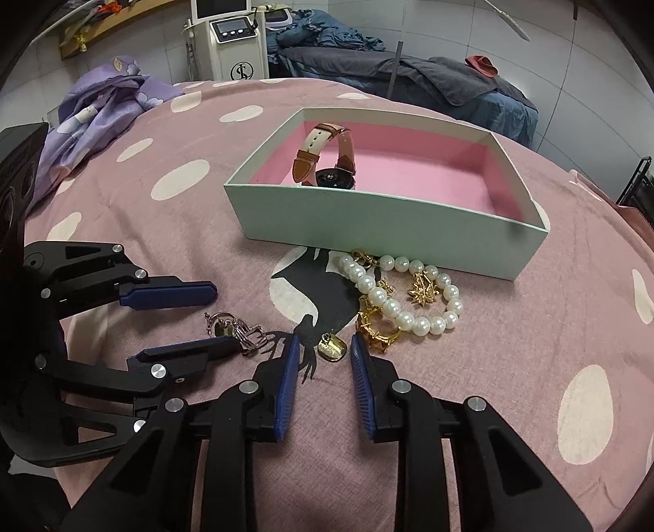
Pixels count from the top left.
Between the small gold charm near x=332, y=348 and the box, the one that comes first in depth is the small gold charm.
The true width of the small gold charm near x=332, y=348 is 0.014 m.
